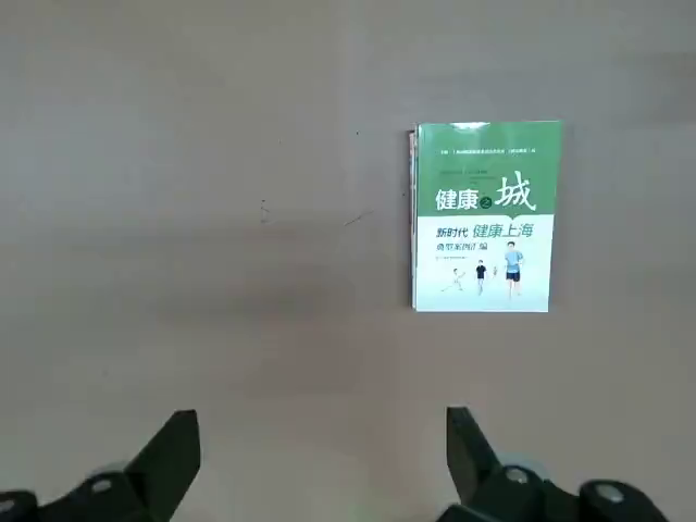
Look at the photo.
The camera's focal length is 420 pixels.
> how far sideways is the book near (x=484, y=176) from the tool tip
Right by 17.4 centimetres.
> What's the approach-axis offset to the book near (x=484, y=176) from the fingertips?
Approximately 38.0 centimetres.
> you need to point at the book near (x=484, y=176) - up or down in your camera picture?
Up.
